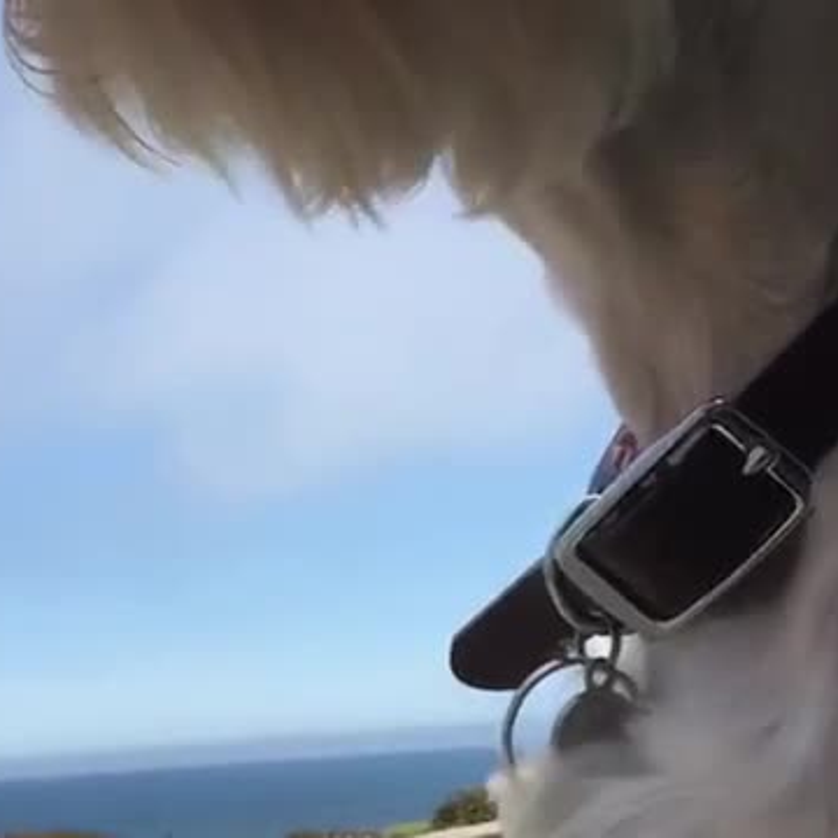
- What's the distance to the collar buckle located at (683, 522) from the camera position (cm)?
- Looks like 51.7 centimetres.
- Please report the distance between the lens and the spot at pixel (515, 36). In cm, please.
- I'd estimate 52.2 centimetres.
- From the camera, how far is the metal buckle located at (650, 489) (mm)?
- Close to 521 millimetres.
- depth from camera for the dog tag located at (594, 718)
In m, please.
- I'd say 0.538 metres.
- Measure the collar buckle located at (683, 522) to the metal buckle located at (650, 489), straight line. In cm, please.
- Around 0.8 centimetres, point to point.
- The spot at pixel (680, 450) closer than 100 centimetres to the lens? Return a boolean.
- true
